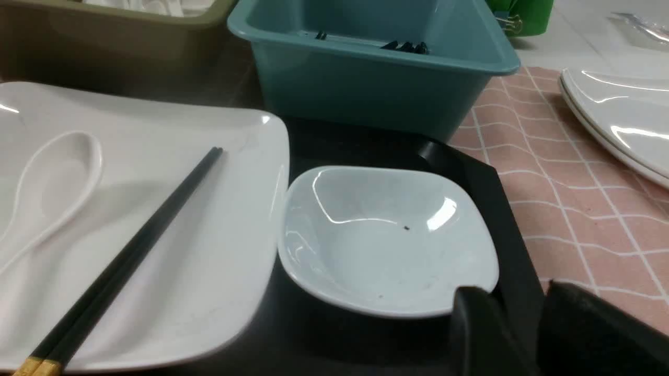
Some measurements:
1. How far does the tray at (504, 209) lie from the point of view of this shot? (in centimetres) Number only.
31.8
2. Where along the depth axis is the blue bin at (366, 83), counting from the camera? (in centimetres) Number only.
36.4
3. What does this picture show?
A table seen from a gripper's camera, with white dishes, a white spoon, black chopsticks and some plastic bins on it.
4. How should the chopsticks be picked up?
Grip both together near the middle, gently.
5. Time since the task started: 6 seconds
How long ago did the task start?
6 seconds ago.
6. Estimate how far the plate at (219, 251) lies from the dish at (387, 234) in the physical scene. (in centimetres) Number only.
10.9
